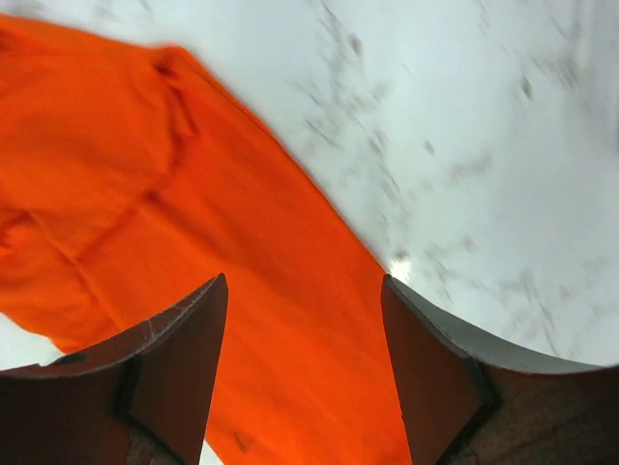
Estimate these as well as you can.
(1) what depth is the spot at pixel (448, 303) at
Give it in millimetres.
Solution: The camera is separated from the spot at pixel (448, 303) by 287mm.
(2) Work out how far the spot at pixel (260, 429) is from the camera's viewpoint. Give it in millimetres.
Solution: Looking through the camera, the spot at pixel (260, 429) is about 300mm away.
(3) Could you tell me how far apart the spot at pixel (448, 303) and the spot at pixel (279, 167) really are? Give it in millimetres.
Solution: The spot at pixel (448, 303) and the spot at pixel (279, 167) sit about 166mm from each other.
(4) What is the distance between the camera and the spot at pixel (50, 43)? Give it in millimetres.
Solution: The spot at pixel (50, 43) sits 304mm from the camera.
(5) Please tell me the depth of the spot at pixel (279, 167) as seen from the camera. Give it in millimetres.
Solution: The estimated depth of the spot at pixel (279, 167) from the camera is 293mm.
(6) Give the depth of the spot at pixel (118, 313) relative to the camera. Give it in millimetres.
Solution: The scene depth at the spot at pixel (118, 313) is 308mm.
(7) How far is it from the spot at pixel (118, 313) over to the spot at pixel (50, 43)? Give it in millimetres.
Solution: The straight-line distance between the spot at pixel (118, 313) and the spot at pixel (50, 43) is 226mm.
